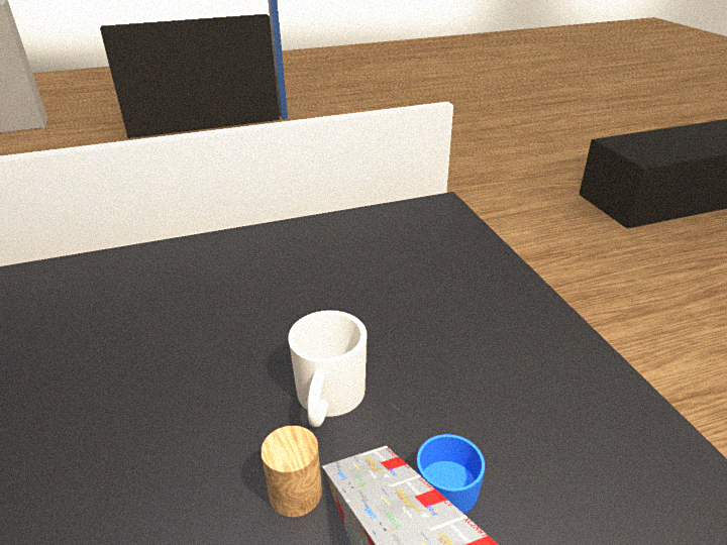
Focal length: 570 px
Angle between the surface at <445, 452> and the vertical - 2 deg
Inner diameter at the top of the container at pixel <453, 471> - 1.9in
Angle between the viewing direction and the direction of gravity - 55 deg
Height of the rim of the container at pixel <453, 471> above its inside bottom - 1.2in
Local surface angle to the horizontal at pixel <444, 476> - 0 deg
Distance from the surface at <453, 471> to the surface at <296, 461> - 5.6in
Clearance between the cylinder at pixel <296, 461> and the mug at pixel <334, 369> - 0.9in
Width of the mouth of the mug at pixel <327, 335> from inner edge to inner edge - 2.5in
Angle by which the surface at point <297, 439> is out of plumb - 90 deg
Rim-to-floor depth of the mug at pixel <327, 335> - 2.7in
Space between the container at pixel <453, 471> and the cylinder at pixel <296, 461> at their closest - 3.1in
